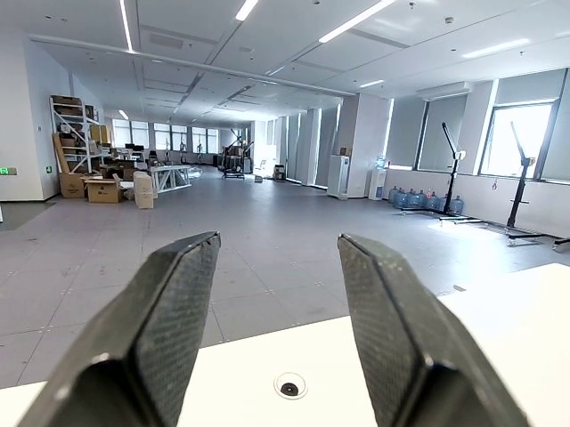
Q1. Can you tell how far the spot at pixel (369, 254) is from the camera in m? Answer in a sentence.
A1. The distance from the camera to the spot at pixel (369, 254) comes out to 0.074 m.

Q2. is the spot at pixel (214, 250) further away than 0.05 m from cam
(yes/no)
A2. Yes.

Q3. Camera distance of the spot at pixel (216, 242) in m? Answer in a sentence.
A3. The spot at pixel (216, 242) appears at a camera distance of 0.098 m.

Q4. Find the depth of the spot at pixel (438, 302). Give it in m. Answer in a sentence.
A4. From the lens, the spot at pixel (438, 302) is about 0.063 m away.

